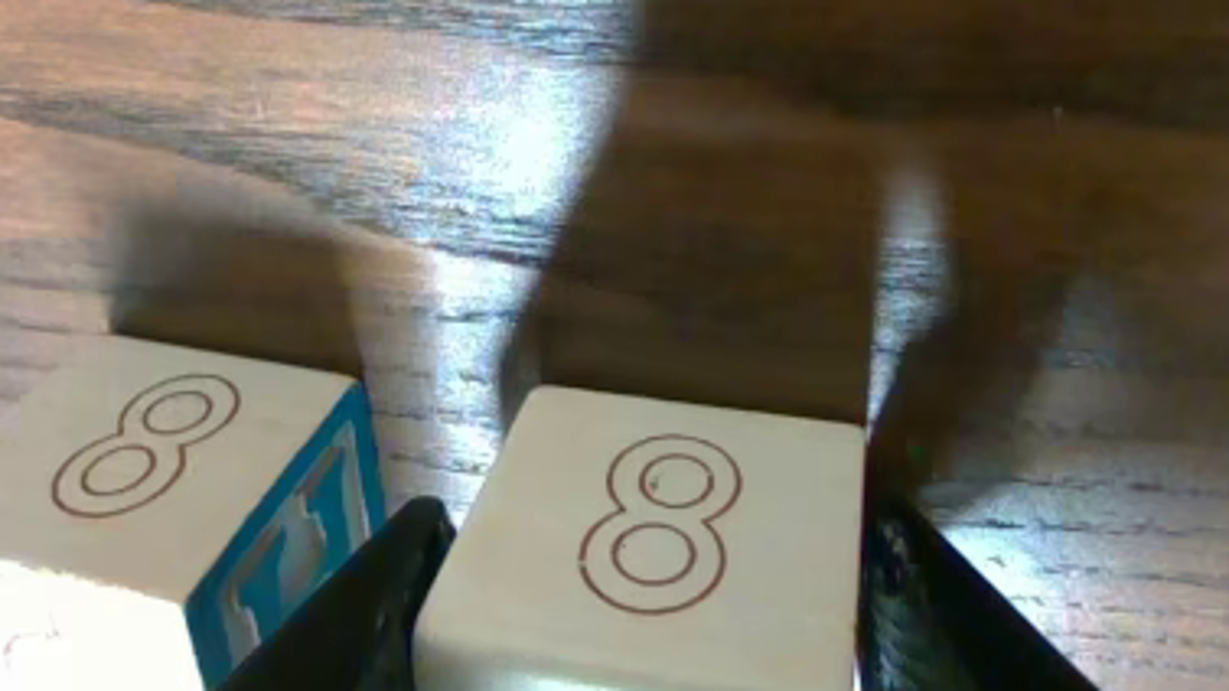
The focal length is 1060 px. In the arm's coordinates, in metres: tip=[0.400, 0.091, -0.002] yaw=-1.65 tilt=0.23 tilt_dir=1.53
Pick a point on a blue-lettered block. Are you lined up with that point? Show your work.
Blue-lettered block: at (128, 529)
Going straight down, the gripper lands at: (655, 512)
Error right in the image ≈ -0.039 m
Error up in the image ≈ 0.011 m
Image right, in the arm's axes = (cos(yaw), sin(yaw)) = (cos(-1.65), sin(-1.65)) = (-0.079, -0.997)
Image up, in the arm's axes = (-sin(yaw), cos(yaw)) = (0.997, -0.079)
Move = error right * image right + error up * image up = -0.039 * (-0.079, -0.997) + 0.011 * (0.997, -0.079) = (0.014, 0.038) m
Target = tip + move = (0.400, 0.091) + (0.014, 0.038) = (0.414, 0.129) m
Distance to move = sqrt(0.014^2 + 0.038^2) = 0.040 m
Lined up (within 0.02 m)? 0.040 >= 0.02, so no
